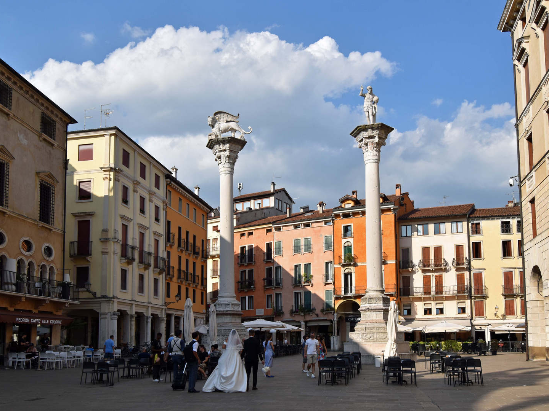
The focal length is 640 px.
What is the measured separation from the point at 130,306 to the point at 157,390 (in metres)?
27.9

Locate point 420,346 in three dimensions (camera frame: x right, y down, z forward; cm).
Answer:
(974, 947, 4278)

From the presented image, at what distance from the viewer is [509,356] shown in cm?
4151

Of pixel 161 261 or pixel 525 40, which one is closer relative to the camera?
pixel 525 40

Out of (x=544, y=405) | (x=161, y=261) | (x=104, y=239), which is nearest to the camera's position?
(x=544, y=405)

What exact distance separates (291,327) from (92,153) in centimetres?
1858

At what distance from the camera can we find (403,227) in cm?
6574

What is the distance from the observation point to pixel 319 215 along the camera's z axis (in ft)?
231

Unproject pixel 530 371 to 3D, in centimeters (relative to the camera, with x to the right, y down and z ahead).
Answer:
(966, 627, 2420)

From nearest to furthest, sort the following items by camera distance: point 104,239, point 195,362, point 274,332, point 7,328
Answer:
1. point 195,362
2. point 7,328
3. point 104,239
4. point 274,332

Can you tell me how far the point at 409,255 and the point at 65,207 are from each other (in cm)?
3557

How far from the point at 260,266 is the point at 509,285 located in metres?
26.5

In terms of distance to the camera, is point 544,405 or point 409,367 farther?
point 409,367

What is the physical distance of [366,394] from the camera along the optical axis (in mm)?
16484

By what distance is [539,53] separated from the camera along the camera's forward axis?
94.4ft

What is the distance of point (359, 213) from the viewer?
66304 mm

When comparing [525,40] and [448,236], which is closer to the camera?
[525,40]

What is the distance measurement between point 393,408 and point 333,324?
5299 centimetres

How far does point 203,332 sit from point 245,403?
23631 mm

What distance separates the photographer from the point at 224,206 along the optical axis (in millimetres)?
32283

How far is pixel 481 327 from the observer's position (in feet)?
195

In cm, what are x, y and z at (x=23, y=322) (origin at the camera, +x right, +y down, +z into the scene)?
(-1158, 540, 2934)

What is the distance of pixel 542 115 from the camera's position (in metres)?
28.5
